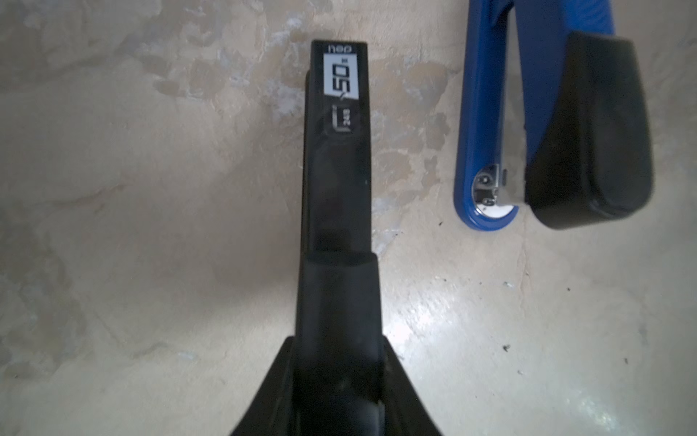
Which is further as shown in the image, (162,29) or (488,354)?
(488,354)

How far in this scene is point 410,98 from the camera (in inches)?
5.45

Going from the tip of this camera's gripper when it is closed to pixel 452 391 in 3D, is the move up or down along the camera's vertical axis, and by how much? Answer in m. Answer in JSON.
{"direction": "down", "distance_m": 0.052}

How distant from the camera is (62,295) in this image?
0.405 ft

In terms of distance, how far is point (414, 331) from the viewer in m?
0.144

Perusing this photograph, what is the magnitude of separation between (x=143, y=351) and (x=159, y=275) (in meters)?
0.039

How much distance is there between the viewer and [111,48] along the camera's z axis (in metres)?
0.122

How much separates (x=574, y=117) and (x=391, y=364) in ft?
0.326

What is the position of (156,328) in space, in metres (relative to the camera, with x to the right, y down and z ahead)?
(-0.094, 0.058, 0.129)

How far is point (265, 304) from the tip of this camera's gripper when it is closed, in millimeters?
55

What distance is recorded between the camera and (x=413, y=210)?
0.463ft

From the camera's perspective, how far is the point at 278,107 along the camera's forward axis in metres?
0.131

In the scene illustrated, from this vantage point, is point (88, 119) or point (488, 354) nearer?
point (88, 119)

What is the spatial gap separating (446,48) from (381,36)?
0.039 meters

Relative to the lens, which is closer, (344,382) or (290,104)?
(344,382)

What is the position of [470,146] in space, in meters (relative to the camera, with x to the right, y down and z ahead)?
(0.075, -0.033, 0.135)

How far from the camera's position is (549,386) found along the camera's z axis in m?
0.155

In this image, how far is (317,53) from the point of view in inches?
3.81

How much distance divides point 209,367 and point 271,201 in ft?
0.297

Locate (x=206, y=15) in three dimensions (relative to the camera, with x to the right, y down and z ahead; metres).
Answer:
(-0.066, -0.094, 0.126)

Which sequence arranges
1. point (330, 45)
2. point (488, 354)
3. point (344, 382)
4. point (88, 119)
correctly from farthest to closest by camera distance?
point (488, 354) → point (88, 119) → point (330, 45) → point (344, 382)

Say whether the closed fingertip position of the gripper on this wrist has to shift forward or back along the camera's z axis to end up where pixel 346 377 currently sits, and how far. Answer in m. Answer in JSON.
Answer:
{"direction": "back", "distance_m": 0.028}

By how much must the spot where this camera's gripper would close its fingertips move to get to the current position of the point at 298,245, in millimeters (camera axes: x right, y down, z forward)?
(-19, -33, 41)

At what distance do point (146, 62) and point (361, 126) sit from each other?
118mm

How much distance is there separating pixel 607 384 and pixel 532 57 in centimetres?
20.0

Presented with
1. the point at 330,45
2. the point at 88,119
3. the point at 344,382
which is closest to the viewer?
the point at 344,382

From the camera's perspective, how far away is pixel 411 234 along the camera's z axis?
0.464 ft
